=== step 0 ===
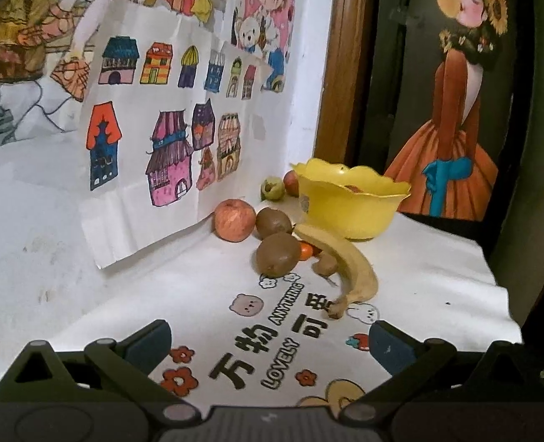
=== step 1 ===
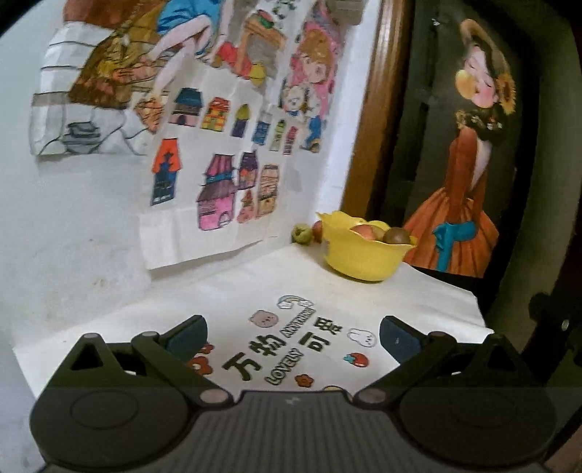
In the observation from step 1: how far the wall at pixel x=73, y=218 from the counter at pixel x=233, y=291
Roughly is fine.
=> 25 cm
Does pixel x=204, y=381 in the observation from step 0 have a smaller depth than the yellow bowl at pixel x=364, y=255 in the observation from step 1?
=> yes
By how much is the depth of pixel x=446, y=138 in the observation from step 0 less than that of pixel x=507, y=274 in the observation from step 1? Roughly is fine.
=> 32 cm
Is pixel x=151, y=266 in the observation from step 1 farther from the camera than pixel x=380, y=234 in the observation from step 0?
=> no
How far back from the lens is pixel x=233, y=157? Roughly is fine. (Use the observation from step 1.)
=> 39 cm
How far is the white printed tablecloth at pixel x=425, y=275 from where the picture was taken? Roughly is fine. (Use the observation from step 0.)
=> 44 cm
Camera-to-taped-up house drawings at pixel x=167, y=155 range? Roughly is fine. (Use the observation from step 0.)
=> 35 cm
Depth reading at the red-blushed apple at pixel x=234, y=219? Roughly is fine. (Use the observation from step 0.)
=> 44 cm
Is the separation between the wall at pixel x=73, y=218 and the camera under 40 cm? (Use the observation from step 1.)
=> yes
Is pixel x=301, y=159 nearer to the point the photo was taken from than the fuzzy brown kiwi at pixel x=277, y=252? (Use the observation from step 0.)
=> no
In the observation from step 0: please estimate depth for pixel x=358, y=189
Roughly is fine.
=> 58 cm
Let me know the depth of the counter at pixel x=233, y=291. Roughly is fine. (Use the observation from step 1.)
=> 39 cm
